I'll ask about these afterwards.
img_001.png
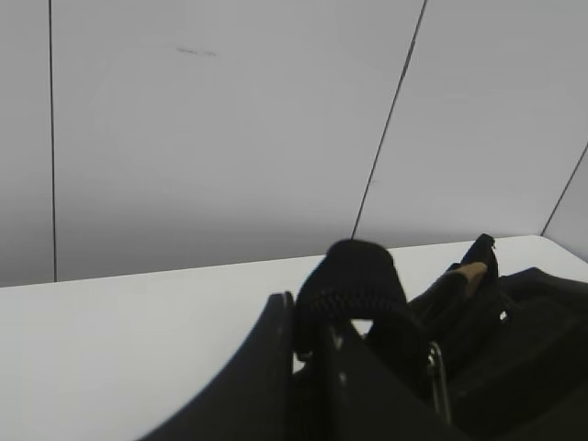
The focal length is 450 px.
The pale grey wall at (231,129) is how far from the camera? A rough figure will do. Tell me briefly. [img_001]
I'd estimate 57 centimetres.

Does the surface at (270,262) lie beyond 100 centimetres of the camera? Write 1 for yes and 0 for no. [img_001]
0

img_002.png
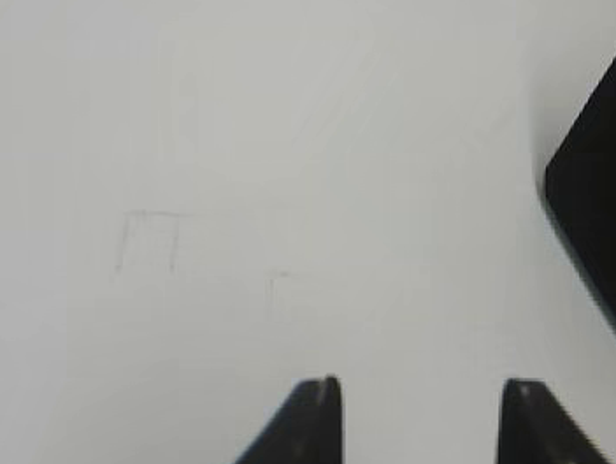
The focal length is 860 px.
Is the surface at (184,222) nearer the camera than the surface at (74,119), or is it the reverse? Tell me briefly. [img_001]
Closer: the surface at (74,119)

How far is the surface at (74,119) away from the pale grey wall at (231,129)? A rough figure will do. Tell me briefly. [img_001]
roughly 18 centimetres

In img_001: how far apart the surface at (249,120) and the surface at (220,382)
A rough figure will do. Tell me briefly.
They're about 52 centimetres apart.

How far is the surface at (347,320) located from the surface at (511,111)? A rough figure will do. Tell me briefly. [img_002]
Straight line: 21 centimetres.

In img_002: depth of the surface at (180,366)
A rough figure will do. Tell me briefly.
Roughly 43 centimetres.

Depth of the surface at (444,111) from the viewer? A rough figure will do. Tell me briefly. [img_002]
That's 56 centimetres.

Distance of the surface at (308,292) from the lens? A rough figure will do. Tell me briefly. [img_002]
I'd estimate 46 centimetres.

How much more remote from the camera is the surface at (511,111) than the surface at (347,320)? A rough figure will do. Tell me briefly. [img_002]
Looks like 11 centimetres.

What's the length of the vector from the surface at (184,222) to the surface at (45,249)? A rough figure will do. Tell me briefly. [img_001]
It comes to 17 centimetres.

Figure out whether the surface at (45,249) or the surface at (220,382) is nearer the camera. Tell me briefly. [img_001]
The closer one is the surface at (220,382).

